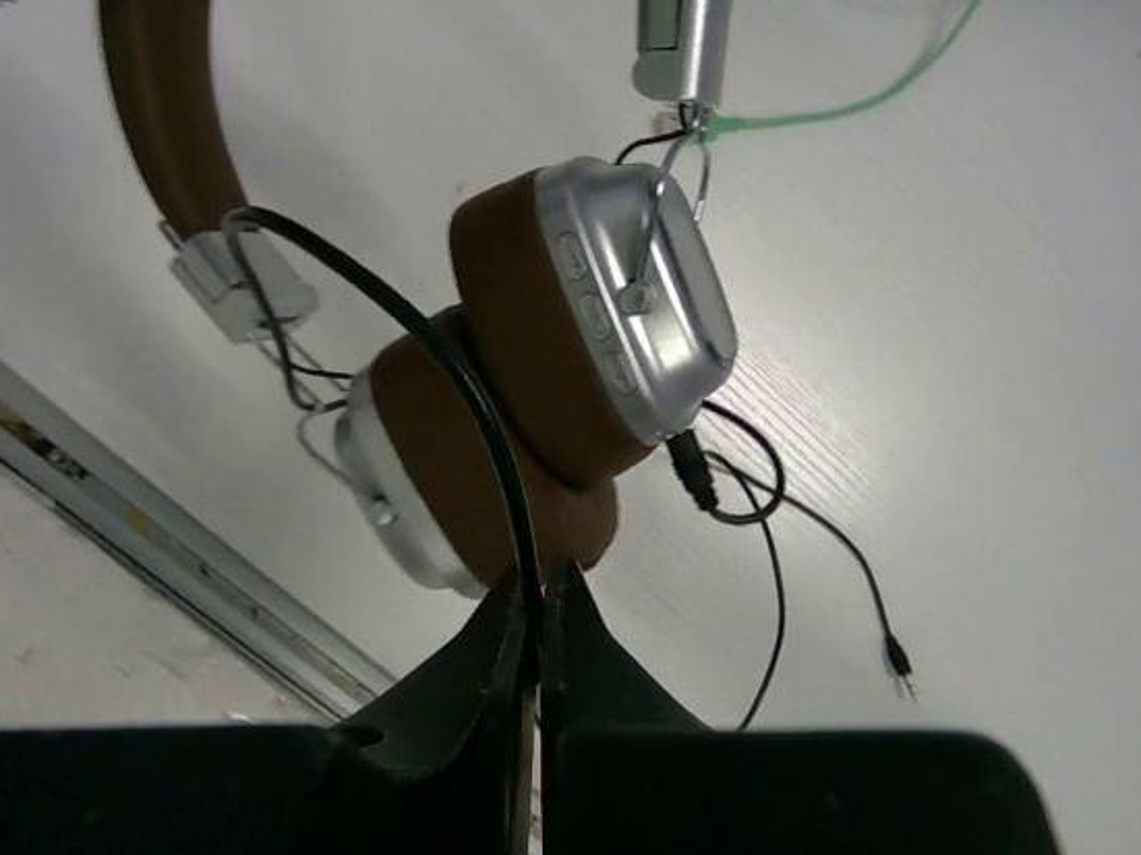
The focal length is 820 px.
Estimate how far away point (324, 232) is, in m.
0.360
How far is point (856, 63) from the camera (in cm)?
40.6
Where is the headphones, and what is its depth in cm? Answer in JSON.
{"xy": [591, 321], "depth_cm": 16.8}
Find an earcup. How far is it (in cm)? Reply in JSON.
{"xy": [535, 352], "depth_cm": 17.4}
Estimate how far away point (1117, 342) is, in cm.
43.9
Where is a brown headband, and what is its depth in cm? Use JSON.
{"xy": [152, 9], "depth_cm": 19.3}
